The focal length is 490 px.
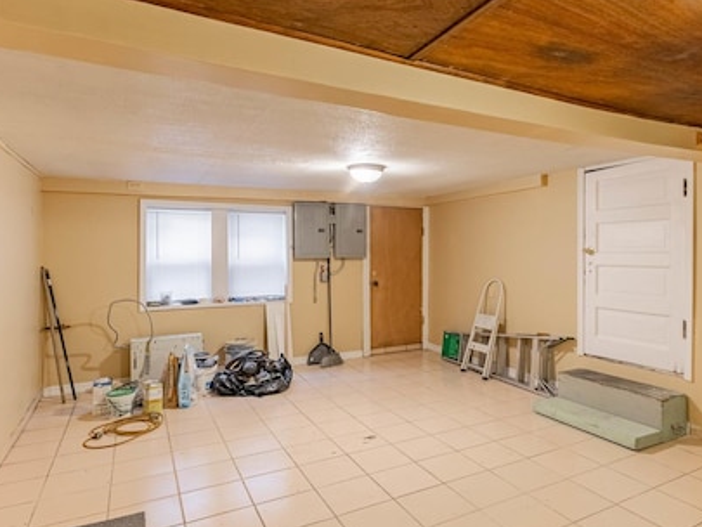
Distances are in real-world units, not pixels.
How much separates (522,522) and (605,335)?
2324 millimetres

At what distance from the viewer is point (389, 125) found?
2.95 meters

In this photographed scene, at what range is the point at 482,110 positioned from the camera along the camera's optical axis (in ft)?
6.72

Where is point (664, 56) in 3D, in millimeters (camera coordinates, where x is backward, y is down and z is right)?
(-1701, -798, 1207)

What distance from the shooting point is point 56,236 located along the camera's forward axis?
540cm

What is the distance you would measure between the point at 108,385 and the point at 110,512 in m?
2.00

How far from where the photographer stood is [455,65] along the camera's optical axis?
74.6 inches

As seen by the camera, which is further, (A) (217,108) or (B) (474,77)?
(A) (217,108)

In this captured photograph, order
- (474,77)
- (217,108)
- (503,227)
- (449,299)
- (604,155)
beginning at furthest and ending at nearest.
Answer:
(449,299) > (503,227) > (604,155) > (217,108) > (474,77)

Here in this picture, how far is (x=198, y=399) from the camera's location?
16.7 ft

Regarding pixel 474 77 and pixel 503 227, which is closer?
pixel 474 77

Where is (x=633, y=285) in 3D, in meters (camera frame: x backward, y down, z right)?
(-3.89, 0.19, 2.45)

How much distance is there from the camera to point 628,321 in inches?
156

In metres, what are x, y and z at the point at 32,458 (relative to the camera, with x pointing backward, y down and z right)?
(-3.74, 1.35, -2.17)

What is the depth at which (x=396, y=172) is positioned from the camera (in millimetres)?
4760

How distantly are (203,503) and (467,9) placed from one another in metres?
2.89

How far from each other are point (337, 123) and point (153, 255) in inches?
143

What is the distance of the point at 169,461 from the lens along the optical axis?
3586 millimetres

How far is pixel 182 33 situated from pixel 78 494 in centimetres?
285

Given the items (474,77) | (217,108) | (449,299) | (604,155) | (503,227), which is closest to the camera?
(474,77)

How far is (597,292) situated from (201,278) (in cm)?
440

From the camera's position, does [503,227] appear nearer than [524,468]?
No

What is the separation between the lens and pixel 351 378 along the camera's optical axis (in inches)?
222
